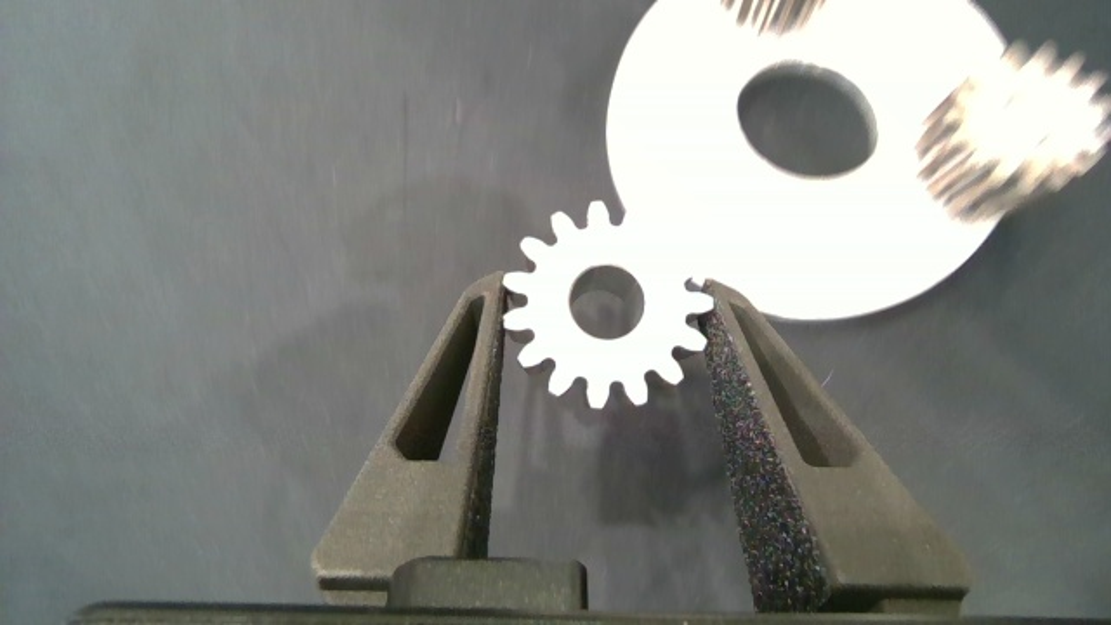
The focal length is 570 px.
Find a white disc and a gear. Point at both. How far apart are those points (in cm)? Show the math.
White disc: pixel (830, 245), depth ≈ 19.5 cm
Gear: pixel (603, 252), depth ≈ 11.3 cm
Gap across the image ≈ 8.7 cm
Depth gap = 19.5 − 11.3 = 8.2 cm
Total distance = √(gap across the image² + depth gap²) = √(8.7² + 8.2²) = 12.0 cm
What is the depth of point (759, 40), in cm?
21.4
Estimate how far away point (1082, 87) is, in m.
0.171
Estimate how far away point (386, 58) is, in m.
0.229
